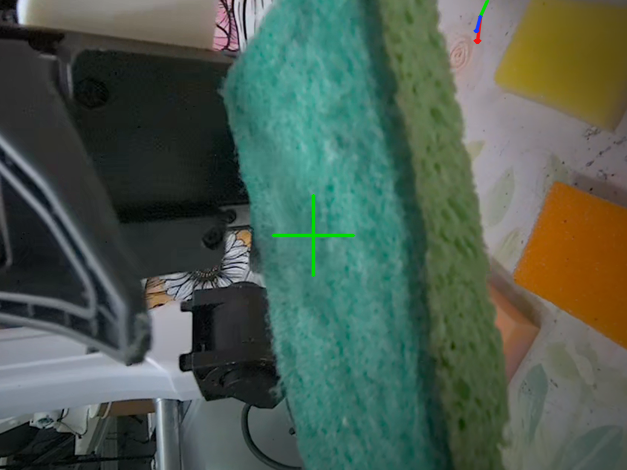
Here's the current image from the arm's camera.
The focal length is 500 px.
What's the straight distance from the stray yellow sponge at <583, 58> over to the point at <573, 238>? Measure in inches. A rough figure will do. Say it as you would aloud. five inches
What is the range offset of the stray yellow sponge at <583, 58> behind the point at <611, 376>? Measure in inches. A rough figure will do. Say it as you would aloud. two inches
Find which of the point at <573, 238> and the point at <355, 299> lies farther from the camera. the point at <573, 238>
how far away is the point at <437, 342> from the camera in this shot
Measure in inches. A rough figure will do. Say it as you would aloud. three inches
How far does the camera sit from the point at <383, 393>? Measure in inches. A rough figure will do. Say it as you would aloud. four inches
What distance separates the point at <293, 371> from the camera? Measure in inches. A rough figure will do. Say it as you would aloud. five inches
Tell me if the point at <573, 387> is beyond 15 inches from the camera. no
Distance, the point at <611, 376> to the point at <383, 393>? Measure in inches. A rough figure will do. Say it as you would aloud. nine inches
